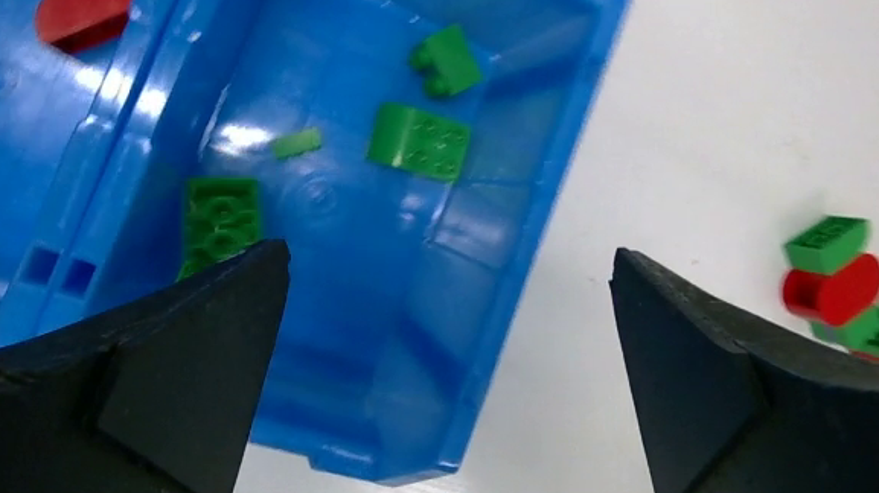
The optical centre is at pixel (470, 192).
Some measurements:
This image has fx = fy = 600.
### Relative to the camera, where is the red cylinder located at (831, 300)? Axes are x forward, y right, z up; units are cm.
(39.5, 24.0, -7.2)

